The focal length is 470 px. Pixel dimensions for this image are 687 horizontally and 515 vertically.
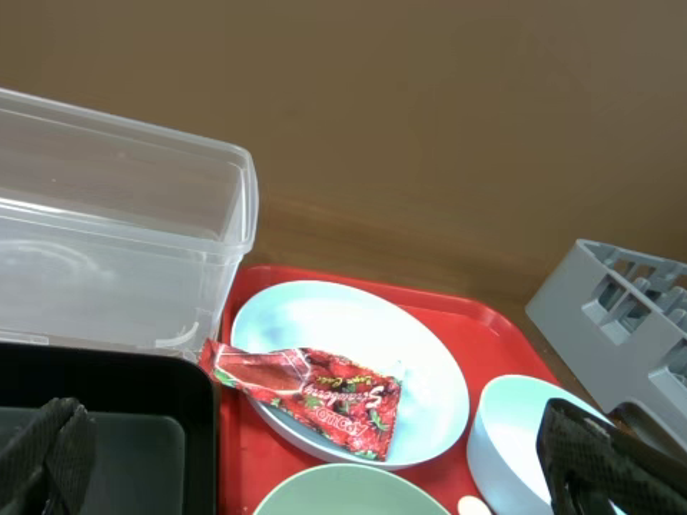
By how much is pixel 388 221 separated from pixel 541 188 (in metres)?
0.218

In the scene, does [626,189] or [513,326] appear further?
[626,189]

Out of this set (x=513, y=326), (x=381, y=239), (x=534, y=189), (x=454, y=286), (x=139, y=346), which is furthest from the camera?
(x=534, y=189)

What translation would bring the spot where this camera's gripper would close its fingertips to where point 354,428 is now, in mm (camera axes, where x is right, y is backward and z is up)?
(13, -203, -76)

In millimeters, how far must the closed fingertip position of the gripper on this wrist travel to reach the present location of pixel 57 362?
216

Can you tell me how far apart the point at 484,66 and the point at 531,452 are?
43.2cm

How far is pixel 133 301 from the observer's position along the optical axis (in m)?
0.300

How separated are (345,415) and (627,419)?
28.2 centimetres

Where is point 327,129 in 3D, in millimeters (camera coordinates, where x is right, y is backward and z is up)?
(-21, -577, 159)

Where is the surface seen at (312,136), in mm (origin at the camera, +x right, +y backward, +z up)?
(-39, -579, 151)

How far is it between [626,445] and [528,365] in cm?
40.4

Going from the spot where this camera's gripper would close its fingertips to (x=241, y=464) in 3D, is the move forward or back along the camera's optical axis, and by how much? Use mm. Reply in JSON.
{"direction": "forward", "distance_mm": 174}

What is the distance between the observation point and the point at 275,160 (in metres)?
0.588

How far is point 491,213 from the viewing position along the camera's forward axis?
669 millimetres

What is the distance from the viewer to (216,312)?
1.005 ft

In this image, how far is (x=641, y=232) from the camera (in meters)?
0.722

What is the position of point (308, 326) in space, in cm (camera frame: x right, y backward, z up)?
(-3.0, -38.9, -5.8)

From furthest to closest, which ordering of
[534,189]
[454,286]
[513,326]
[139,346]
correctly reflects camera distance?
1. [534,189]
2. [454,286]
3. [513,326]
4. [139,346]

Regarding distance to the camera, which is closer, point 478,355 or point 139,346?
point 139,346

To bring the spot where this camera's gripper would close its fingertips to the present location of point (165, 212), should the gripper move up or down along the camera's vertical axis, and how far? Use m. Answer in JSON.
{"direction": "up", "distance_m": 0.076}

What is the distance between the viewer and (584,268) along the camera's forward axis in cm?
49.4

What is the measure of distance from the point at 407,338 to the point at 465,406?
0.080m

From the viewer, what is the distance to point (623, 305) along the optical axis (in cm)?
44.5

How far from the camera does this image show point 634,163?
66.0cm

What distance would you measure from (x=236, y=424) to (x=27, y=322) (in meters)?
0.152

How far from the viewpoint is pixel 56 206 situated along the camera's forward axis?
16.07 inches

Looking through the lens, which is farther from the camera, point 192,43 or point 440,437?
point 192,43
